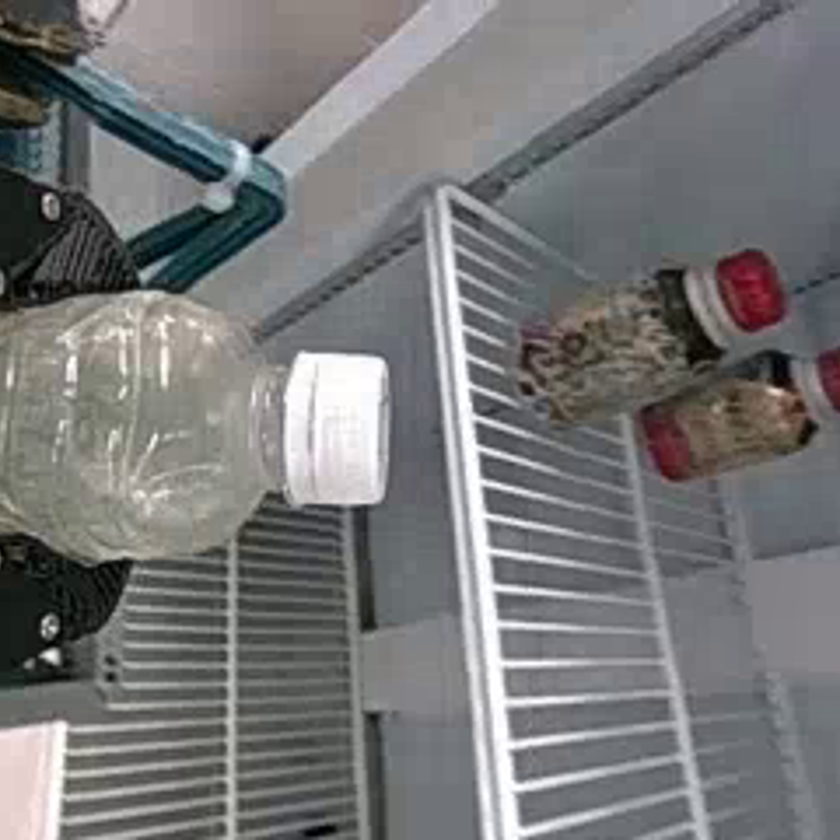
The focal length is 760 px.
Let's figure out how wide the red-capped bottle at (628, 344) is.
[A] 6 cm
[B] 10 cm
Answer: [A] 6 cm
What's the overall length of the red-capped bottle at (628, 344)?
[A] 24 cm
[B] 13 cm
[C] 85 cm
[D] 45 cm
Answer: [B] 13 cm
